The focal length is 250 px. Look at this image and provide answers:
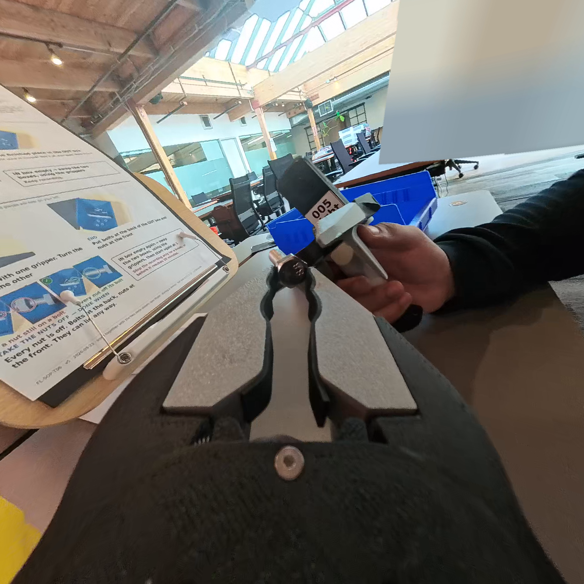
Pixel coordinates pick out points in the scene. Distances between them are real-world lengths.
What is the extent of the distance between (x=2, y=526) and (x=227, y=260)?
1.124ft

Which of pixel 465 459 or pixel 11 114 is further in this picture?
pixel 11 114

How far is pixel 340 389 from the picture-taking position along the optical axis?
0.07 meters

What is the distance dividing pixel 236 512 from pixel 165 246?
1.233 feet

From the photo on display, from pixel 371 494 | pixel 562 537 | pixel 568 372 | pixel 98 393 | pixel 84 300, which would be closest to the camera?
pixel 371 494

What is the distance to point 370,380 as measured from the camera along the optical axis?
71 mm

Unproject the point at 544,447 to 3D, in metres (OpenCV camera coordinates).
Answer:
(0.160, 0.099, 0.155)

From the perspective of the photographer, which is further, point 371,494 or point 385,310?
point 385,310

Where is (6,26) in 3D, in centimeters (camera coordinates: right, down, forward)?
(-313.1, -291.5, 268.5)

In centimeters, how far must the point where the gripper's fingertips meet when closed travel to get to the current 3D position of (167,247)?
28.1

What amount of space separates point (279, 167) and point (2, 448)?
2.26 m

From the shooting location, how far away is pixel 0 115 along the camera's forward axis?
1.098 feet

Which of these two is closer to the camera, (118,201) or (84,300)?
(84,300)

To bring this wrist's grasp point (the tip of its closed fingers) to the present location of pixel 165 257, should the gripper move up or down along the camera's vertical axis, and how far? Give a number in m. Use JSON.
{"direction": "up", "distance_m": 0.034}

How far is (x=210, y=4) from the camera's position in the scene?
3.32m

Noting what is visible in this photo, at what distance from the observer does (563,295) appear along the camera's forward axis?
1213 mm

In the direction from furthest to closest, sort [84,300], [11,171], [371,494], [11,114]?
[11,114], [11,171], [84,300], [371,494]

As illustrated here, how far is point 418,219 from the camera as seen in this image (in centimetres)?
42.1

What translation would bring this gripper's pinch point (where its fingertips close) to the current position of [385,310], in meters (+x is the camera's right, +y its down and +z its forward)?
(0.087, 0.032, 0.075)

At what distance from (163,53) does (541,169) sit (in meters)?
5.46

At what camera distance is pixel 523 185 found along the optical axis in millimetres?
2495

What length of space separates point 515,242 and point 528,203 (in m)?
0.07

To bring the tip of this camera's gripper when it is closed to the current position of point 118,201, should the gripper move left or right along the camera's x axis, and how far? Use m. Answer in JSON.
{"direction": "left", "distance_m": 0.246}

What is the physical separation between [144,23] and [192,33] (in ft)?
2.36

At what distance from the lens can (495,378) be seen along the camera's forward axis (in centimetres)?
20.3

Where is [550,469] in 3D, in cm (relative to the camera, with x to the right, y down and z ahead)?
(15.4, 10.6, 14.6)

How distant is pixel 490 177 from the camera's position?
3.05 meters
